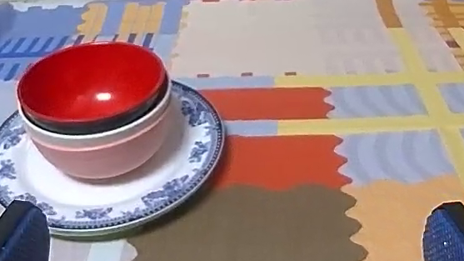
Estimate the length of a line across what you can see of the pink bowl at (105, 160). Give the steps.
Actual span ≈ 10.0 cm
Edges: (41, 153), (166, 139)
Span in the image = sqrt((166 - 41)^2 + (153 - 139)^2) = 126 px
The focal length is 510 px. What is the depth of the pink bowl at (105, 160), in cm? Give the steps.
Distance = focal length * actual span / span in the image = 510 * 10.0 / 126 = 40.5 cm
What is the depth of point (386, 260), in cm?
34.1
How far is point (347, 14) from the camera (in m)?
0.697
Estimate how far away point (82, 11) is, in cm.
73.3
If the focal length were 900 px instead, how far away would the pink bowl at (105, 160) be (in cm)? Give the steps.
Distance = focal length * actual span / span in the image = 900 * 10.0 / 126 = 71.4 cm
